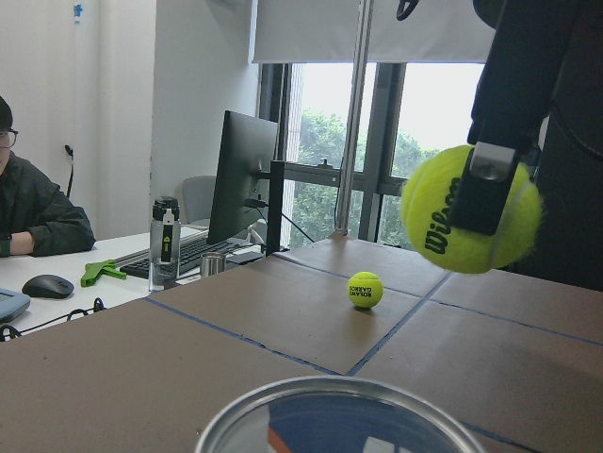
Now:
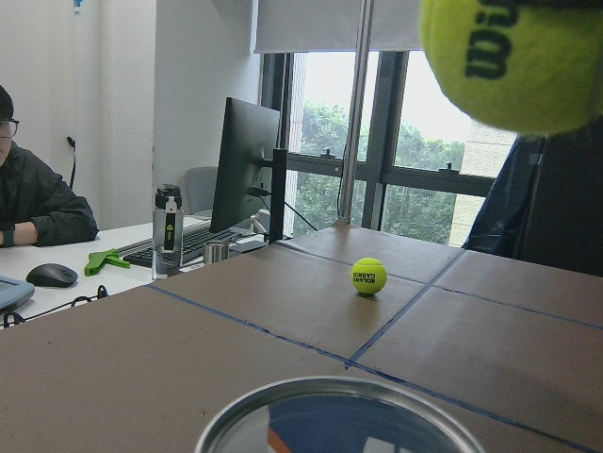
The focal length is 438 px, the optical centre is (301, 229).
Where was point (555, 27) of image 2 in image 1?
moved
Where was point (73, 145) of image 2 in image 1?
[71, 154]
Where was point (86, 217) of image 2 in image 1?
[83, 227]
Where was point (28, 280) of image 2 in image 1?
[24, 292]
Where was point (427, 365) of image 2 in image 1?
[422, 382]
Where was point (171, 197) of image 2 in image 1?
[168, 209]
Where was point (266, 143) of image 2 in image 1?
[263, 156]
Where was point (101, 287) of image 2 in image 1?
[97, 299]
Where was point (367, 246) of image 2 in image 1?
[364, 259]
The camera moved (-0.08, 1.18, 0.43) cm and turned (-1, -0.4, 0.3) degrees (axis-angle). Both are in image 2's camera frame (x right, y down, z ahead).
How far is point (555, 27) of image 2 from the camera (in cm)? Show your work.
In image 1: it moved, so can't triangulate
Depth by eye ≈ 11.3 cm
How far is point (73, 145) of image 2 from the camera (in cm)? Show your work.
In image 1: (71, 154)
Lens distortion: small
Corrected for the turn = (71, 154) rotated by (1, 0.4, -0.3) degrees = (74, 148)
Parallax in y = 148 − 145 = 3 px, too small to triangulate
Depth by eye ≈ 251.1 cm
